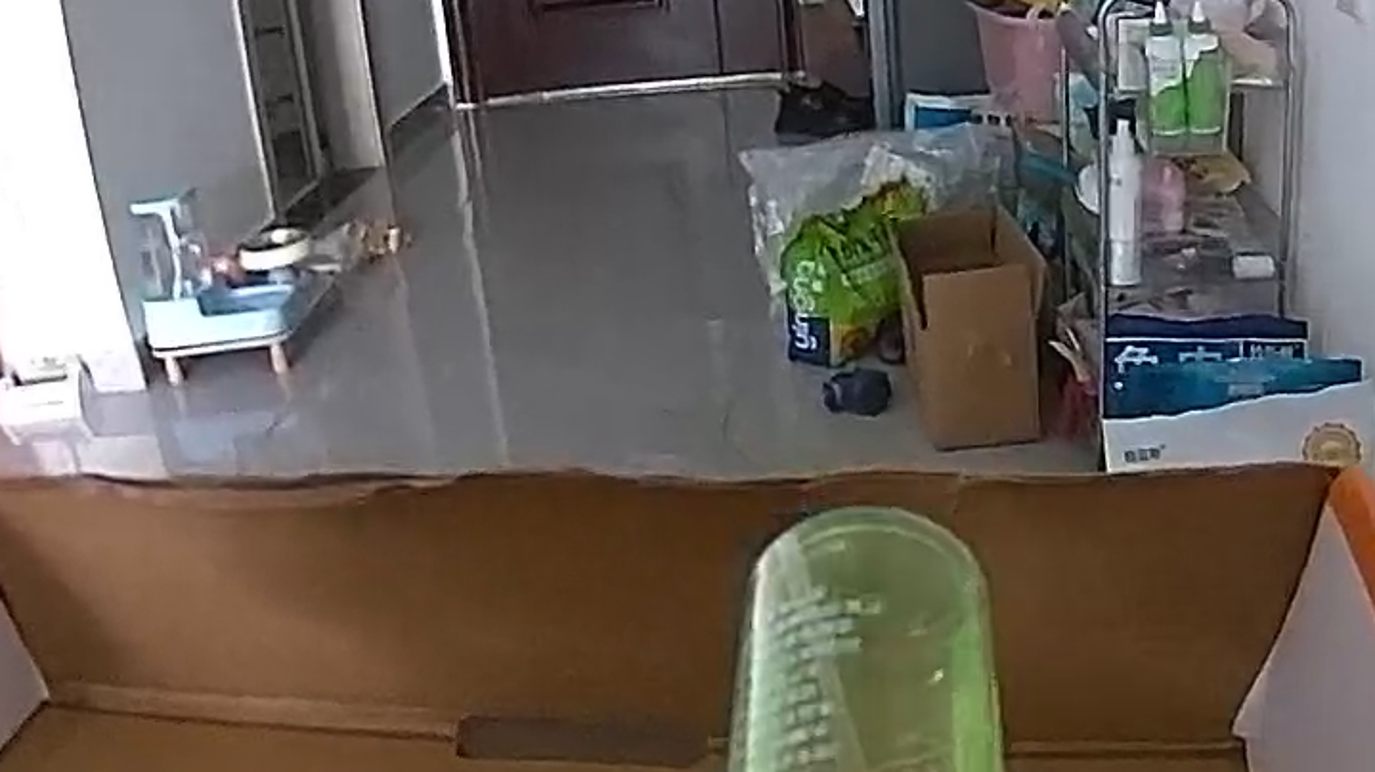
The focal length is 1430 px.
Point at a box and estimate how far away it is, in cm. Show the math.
Location: (949, 278)
Edges: (907, 333), (1038, 322)
Span in the image = sqrt((1038 - 907)^2 + (333 - 322)^2) = 131 px
True span: about 19.1 cm
Depth = focal length * true span / span in the image = 1430 * 19.1 / 131 = 208.5 cm
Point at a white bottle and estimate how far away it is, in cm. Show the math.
Location: (1119, 165)
Edges: (1121, 119), (1121, 289)
Span in the image = 289 - 119 = 170 px
True span: about 22.2 cm
Depth = focal length * true span / span in the image = 1430 * 22.2 / 170 = 186.7 cm
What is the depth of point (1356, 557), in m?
0.251
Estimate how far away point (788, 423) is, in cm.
230.1
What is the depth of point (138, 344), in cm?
253.8
